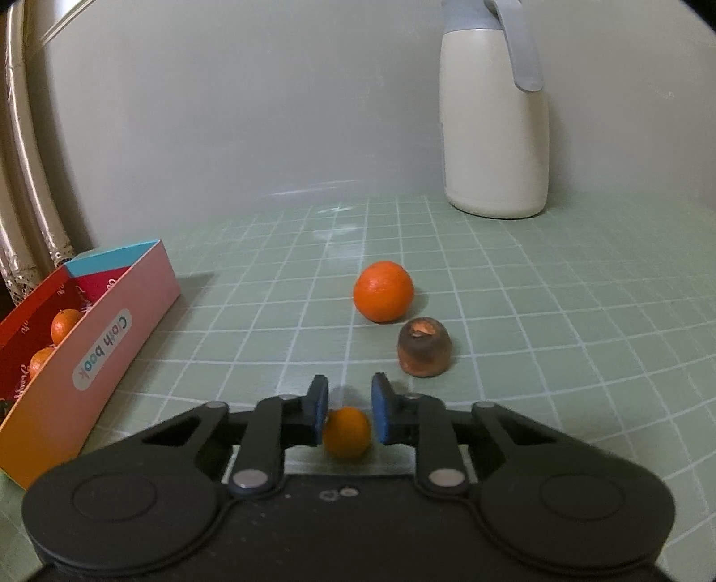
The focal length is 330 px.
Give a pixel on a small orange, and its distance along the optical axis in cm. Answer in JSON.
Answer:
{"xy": [346, 432], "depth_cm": 11.7}

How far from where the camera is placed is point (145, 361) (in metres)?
0.212

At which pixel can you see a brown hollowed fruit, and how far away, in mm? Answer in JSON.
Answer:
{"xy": [423, 352], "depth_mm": 156}

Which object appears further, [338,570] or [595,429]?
[595,429]

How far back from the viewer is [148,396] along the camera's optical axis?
182 mm

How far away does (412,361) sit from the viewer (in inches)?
6.31

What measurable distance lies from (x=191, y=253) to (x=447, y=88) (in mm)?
349

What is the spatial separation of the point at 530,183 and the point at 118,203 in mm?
678

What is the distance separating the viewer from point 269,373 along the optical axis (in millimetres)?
190

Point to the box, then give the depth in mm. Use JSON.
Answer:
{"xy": [108, 331], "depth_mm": 188}

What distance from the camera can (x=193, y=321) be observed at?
0.250 m

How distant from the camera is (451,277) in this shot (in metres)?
0.247

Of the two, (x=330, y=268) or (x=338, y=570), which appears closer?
(x=338, y=570)

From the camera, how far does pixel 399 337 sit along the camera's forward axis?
0.167 m

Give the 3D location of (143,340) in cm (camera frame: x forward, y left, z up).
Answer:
(22.8, 16.3, -2.8)

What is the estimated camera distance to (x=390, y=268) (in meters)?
0.203

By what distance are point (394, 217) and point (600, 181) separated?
1.142ft

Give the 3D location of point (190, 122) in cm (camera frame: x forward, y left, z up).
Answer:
(42.2, 24.7, 28.5)

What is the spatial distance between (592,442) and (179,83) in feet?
2.026

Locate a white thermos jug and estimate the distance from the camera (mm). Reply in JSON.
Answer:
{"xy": [495, 121], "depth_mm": 264}

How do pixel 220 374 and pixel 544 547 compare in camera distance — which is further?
pixel 220 374
